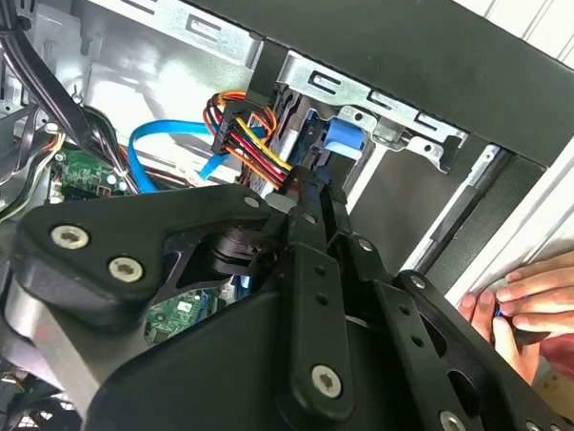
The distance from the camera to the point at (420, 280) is 12.0 cm.
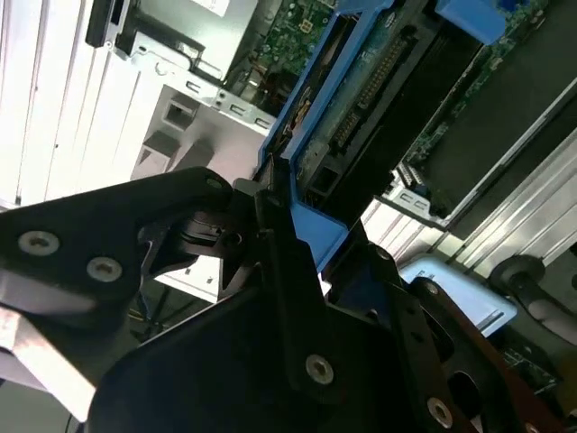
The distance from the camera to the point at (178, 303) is 168.3 cm.
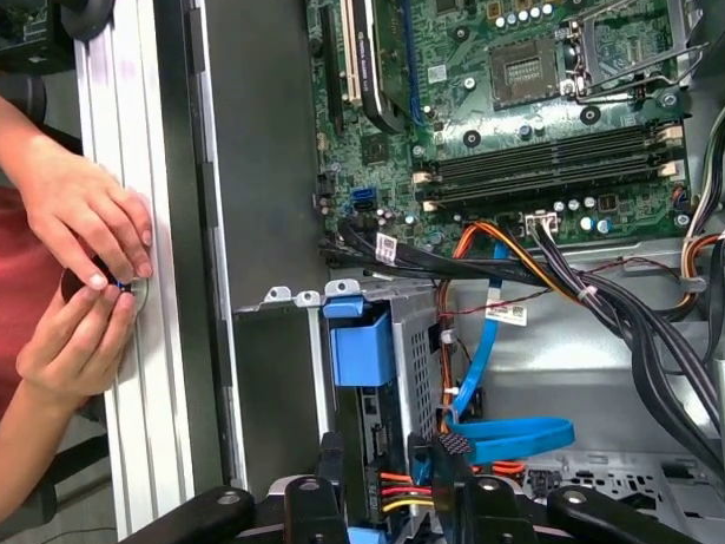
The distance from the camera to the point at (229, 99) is 24.3 cm.
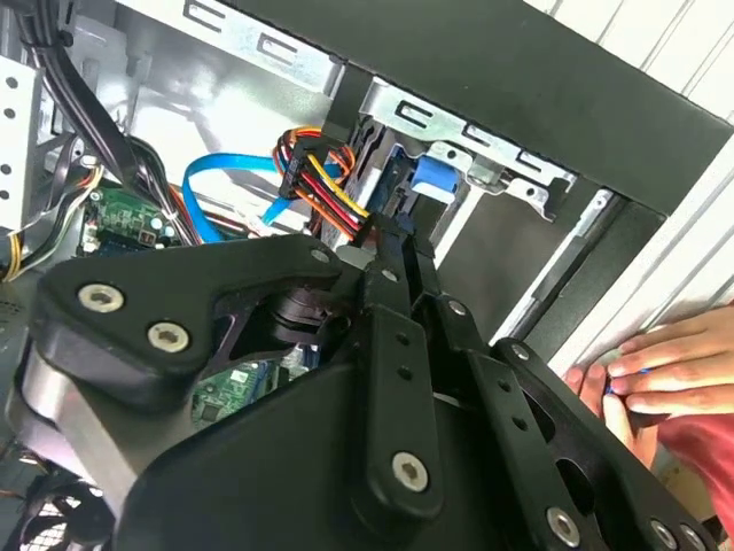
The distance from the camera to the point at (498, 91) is 14.3 cm.
